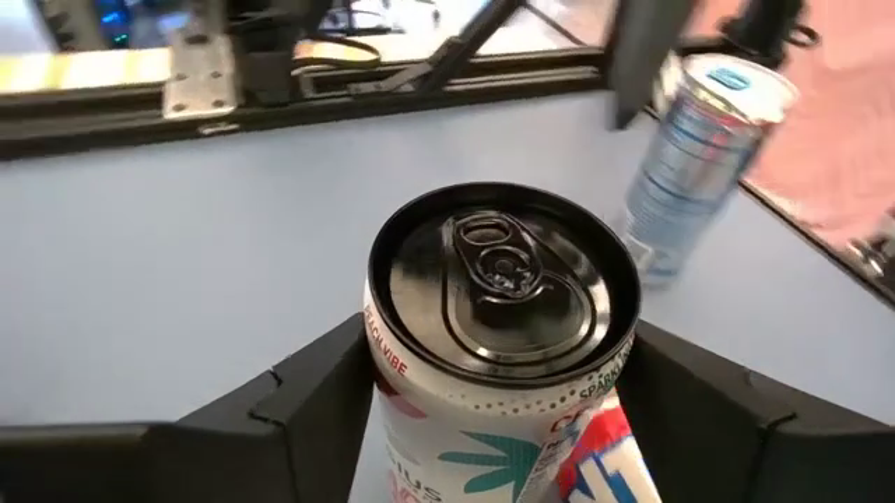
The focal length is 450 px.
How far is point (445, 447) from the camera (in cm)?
9.0
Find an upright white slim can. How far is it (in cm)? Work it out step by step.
Location: (498, 348)
Opposite edges: (374, 361), (633, 336)
Apparent size = √((633 - 374)² + (361 - 336)²) = 260 px
Real size ≈ 4.9 cm
Depth = focal length × real size / apparent size = 450 × 4.9 / 260 = 8.5 cm
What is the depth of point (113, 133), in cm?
36.1
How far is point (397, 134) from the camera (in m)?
0.444
